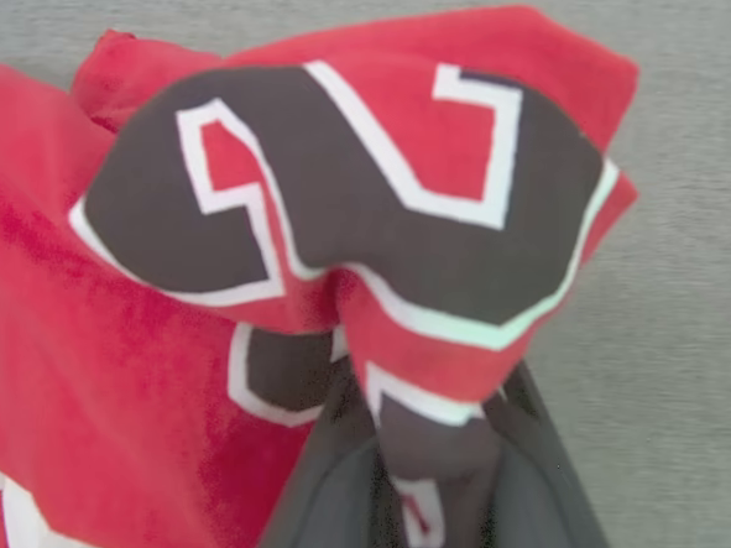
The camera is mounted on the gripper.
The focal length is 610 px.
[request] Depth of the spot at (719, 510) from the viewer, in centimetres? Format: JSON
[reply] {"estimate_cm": 18.7}
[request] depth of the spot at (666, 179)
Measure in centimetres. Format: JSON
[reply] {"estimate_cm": 21.2}
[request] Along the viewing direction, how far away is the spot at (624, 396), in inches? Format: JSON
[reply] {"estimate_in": 7.7}
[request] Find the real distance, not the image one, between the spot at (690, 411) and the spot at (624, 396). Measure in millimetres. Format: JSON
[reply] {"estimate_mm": 23}
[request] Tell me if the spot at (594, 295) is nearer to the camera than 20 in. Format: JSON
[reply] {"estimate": true}
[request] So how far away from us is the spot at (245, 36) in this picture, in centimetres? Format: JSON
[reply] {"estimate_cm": 22.8}
